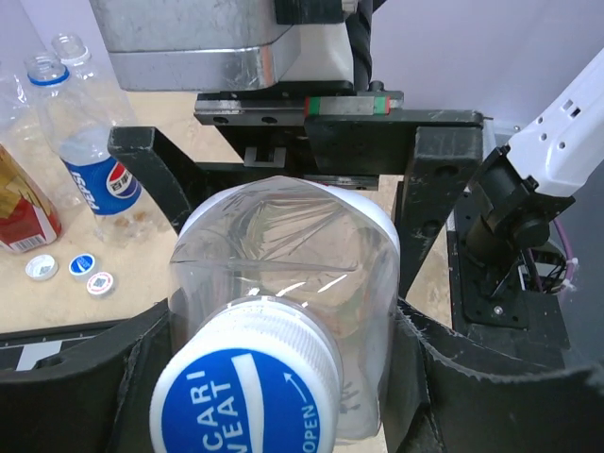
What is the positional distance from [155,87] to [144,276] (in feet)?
1.296

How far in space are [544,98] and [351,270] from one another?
657 mm

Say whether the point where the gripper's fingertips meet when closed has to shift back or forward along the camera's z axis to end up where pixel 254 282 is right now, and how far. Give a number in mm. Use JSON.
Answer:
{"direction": "back", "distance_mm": 40}

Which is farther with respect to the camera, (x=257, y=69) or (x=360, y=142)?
(x=360, y=142)

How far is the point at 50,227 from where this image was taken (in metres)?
0.449

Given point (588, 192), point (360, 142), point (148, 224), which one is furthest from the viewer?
point (588, 192)

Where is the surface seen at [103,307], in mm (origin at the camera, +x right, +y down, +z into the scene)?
(-232, 88, 414)

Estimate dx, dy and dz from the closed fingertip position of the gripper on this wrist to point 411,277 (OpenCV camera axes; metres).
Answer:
(0.056, -0.002, 0.021)

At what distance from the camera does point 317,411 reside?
0.071 meters

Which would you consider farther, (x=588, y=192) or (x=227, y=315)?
(x=588, y=192)

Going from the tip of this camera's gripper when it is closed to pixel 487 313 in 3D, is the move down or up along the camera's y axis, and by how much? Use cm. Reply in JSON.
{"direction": "down", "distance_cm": 7.1}

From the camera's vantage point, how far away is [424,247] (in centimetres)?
15.9

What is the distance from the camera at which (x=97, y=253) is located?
1.499 ft

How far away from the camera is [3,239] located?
427 millimetres

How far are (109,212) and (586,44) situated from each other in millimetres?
685

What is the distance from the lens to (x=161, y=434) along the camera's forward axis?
0.230ft

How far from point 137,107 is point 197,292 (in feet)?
2.091

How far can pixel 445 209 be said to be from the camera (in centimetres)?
14.1

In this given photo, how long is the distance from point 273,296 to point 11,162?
431mm

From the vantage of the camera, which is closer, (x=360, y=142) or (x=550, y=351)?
(x=360, y=142)

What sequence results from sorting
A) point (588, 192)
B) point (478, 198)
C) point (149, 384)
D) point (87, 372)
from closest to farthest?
point (87, 372)
point (149, 384)
point (478, 198)
point (588, 192)

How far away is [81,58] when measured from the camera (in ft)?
1.234

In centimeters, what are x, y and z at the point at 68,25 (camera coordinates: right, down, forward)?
(-42.4, -36.2, 64.4)

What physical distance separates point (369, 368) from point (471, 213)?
0.444m

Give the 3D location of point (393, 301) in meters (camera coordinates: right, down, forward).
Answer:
(0.026, 0.022, 0.113)

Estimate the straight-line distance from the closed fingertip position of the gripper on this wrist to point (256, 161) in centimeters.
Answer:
6.5

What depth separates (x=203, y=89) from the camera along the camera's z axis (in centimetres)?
8.7
